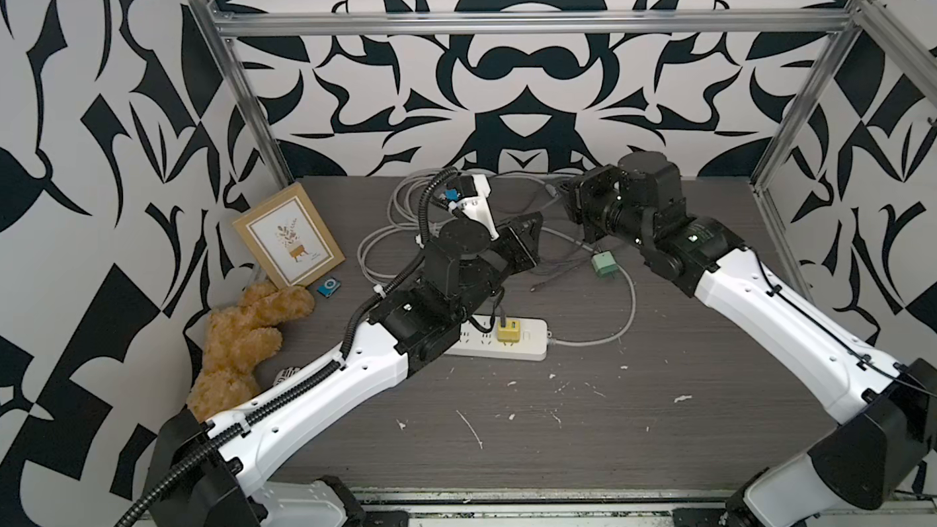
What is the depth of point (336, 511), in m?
0.625
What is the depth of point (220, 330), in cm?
87.8
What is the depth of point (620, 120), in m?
1.145
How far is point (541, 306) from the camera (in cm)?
103.0
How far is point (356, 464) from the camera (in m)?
0.822
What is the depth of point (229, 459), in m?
0.408
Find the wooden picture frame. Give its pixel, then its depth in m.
(285, 235), 0.985 m
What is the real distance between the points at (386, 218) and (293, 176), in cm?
31.0
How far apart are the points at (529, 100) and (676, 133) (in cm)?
35.6
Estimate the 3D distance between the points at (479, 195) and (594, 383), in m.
0.461
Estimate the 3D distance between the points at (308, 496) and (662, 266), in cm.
49.0
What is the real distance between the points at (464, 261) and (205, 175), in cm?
70.0
